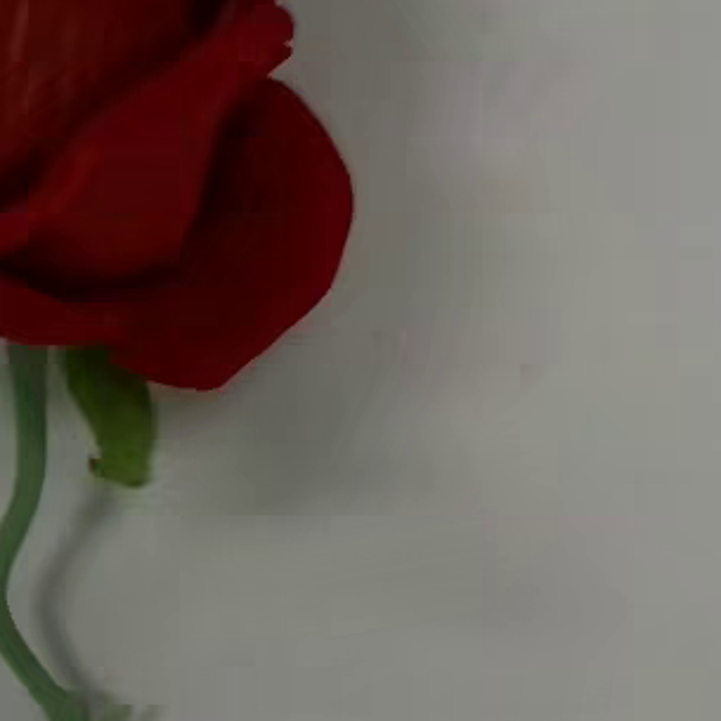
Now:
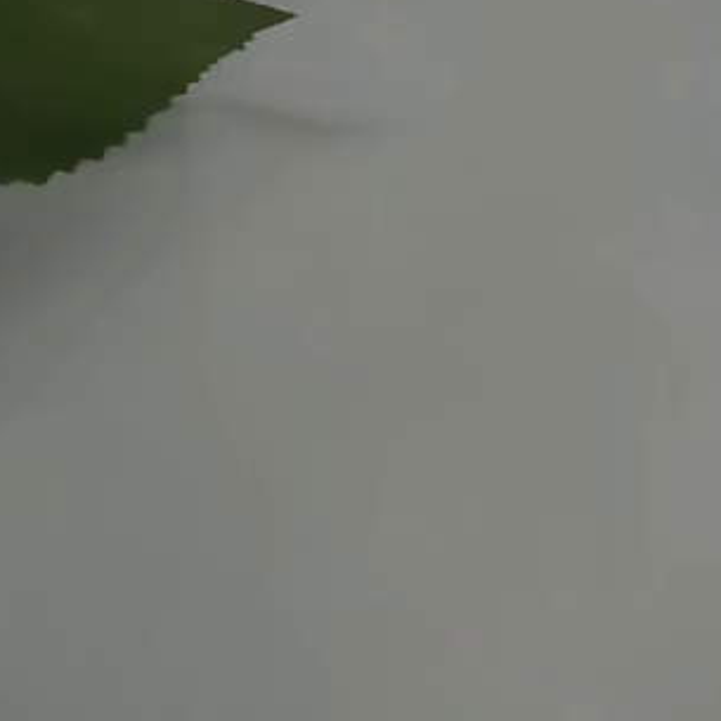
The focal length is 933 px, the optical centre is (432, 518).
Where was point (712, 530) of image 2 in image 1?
out of view
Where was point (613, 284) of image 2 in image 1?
out of view
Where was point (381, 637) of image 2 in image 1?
[693, 600]
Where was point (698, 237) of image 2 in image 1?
out of view
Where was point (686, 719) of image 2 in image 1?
out of view
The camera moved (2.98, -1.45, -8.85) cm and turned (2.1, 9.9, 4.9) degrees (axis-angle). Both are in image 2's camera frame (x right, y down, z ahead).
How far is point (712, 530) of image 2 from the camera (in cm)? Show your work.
Match in image 1: out of view, so can't triangulate
Depth by eye ≈ 23.9 cm
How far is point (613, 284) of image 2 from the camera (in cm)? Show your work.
Match in image 1: out of view, so can't triangulate
Depth by eye ≈ 22.5 cm
